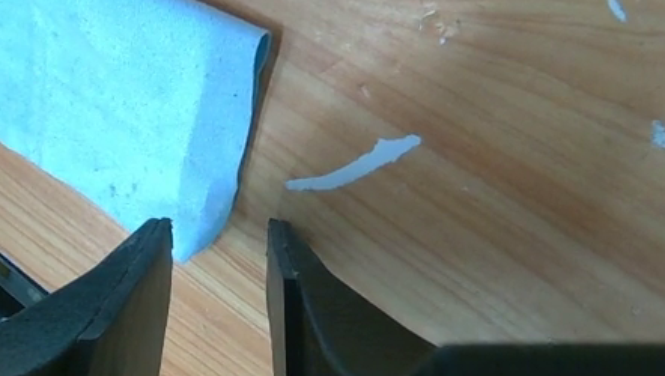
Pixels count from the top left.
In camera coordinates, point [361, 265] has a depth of 5.7in.
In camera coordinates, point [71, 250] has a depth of 7.7in.
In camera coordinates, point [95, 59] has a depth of 5.9in.
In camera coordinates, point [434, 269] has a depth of 5.4in.
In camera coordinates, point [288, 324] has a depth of 4.0in.
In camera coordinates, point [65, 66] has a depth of 6.2in.
